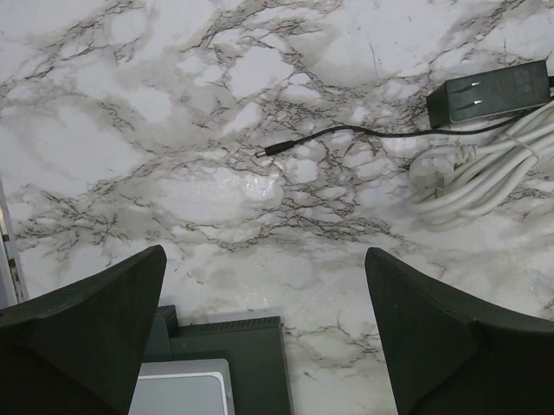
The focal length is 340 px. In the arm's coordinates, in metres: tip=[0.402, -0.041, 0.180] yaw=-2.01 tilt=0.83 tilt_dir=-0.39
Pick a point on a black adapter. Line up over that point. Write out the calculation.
Black adapter: pixel (516, 88)
Where the gripper would land: (282, 224)
Offset right in the image: about 0.176 m
Offset up in the image: about 0.105 m
Image right, in the arm's axes = (cos(yaw), sin(yaw)) = (cos(-2.01), sin(-2.01)) = (-0.425, -0.905)
Image up, in the arm's axes = (-sin(yaw), cos(yaw)) = (0.905, -0.425)
Move = offset right * image right + offset up * image up = 0.176 * (-0.425, -0.905) + 0.105 * (0.905, -0.425) = (0.020, -0.204) m
Goal = tip + move = (0.402, -0.041) + (0.020, -0.204) = (0.422, -0.245) m
Length of the move = sqrt(0.020^2 + (-0.204)^2) = 0.205 m
Lined up to begin with (within 0.02 m)? 0.205 >= 0.02, so no
